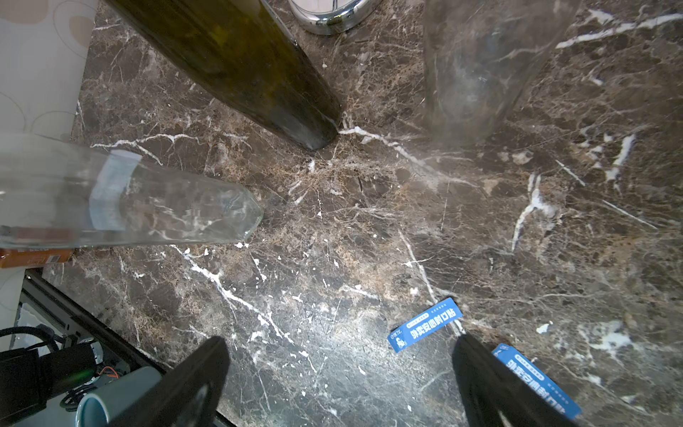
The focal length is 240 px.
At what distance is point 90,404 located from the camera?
0.322 m

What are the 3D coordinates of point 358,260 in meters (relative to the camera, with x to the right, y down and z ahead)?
(0.021, 0.052, 0.276)

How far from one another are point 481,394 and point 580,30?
0.306 metres

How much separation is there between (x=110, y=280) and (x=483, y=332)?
589mm

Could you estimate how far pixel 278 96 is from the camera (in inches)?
7.53

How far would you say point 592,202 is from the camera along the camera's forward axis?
0.208m

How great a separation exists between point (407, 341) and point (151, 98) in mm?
539

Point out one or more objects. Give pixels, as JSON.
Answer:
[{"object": "pale rectangular strip", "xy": [110, 188]}, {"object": "clear glass bottle", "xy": [147, 199]}]

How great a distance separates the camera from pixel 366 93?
0.284 m

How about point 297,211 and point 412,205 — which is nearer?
point 412,205

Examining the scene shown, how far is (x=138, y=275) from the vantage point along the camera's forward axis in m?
0.407

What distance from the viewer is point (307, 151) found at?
0.308 meters

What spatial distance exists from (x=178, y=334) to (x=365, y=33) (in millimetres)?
477

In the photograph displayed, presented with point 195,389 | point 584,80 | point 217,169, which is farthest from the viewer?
point 217,169

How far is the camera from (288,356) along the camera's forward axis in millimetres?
301

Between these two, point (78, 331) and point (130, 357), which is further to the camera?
point (78, 331)

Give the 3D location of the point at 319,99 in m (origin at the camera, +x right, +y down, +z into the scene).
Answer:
(-0.020, -0.102, 0.233)

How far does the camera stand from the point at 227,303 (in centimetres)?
33.8
